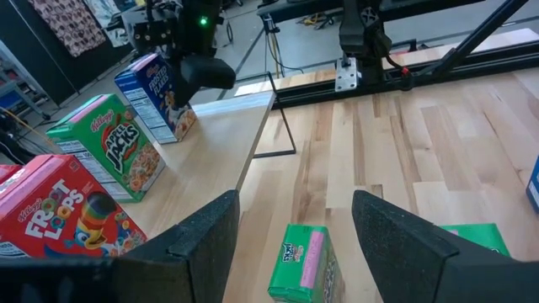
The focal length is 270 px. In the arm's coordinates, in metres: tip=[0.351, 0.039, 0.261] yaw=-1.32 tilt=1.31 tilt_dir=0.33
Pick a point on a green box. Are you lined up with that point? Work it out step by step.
Green box: at (301, 263)
Spot straight below the gripper: below the image
Error right in the image ≈ -0.026 m
Error up in the image ≈ 0.061 m
Image right, in the arm's axes = (cos(yaw), sin(yaw)) = (cos(-1.32), sin(-1.32)) = (0.248, -0.969)
Image up, in the arm's axes = (-sin(yaw), cos(yaw)) = (0.969, 0.248)
Move = error right × image right + error up × image up = -0.026 × (0.248, -0.969) + 0.061 × (0.969, 0.248) = (0.053, 0.040) m
New position = tip + move = (0.351, 0.039) + (0.053, 0.040) = (0.404, 0.079) m
Distance to move = √(0.053² + 0.040²) = 0.066 m
Lined up (within 0.02 m)? 0.066 ≥ 0.02, so no
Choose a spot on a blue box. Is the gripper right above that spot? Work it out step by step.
Blue box: at (156, 93)
Spot straight below the gripper: below the image
Error right in the image ≈ -0.192 m
Error up in the image ≈ 0.293 m
Image right, in the arm's axes = (cos(yaw), sin(yaw)) = (cos(-1.32), sin(-1.32)) = (0.248, -0.969)
Image up, in the arm's axes = (-sin(yaw), cos(yaw)) = (0.969, 0.248)
Move = error right × image right + error up × image up = -0.192 × (0.248, -0.969) + 0.293 × (0.969, 0.248) = (0.236, 0.259) m
New position = tip + move = (0.351, 0.039) + (0.236, 0.259) = (0.587, 0.298) m
Distance to move = √(0.236² + 0.259²) = 0.350 m
Lined up (within 0.02 m)? 0.350 ≥ 0.02, so no
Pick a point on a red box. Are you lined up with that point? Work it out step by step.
Red box: at (62, 214)
Spot straight below the gripper: below the image
Error right in the image ≈ -0.188 m
Error up in the image ≈ 0.065 m
Image right, in the arm's axes = (cos(yaw), sin(yaw)) = (cos(-1.32), sin(-1.32)) = (0.248, -0.969)
Image up, in the arm's axes = (-sin(yaw), cos(yaw)) = (0.969, 0.248)
Move = error right × image right + error up × image up = -0.188 × (0.248, -0.969) + 0.065 × (0.969, 0.248) = (0.016, 0.198) m
New position = tip + move = (0.351, 0.039) + (0.016, 0.198) = (0.367, 0.237) m
Distance to move = √(0.016² + 0.198²) = 0.199 m
Lined up (within 0.02 m)? 0.199 ≥ 0.02, so no
